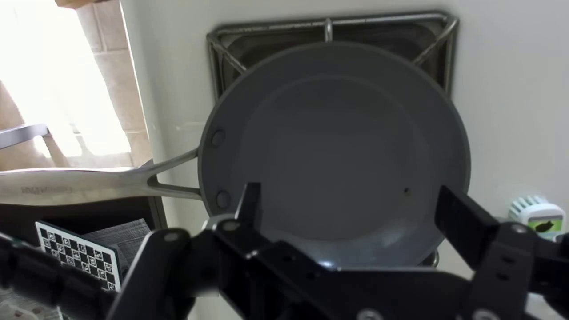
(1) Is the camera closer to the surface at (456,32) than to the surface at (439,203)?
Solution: Nope
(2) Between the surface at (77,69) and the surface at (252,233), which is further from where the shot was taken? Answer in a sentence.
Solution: Between the surface at (252,233) and the surface at (77,69), the greater distance from the camera belongs to the surface at (77,69).
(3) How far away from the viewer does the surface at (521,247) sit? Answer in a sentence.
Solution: The surface at (521,247) appears at a camera distance of 4.0 in.
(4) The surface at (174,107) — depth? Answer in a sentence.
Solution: The surface at (174,107) sits 12.6 in from the camera.
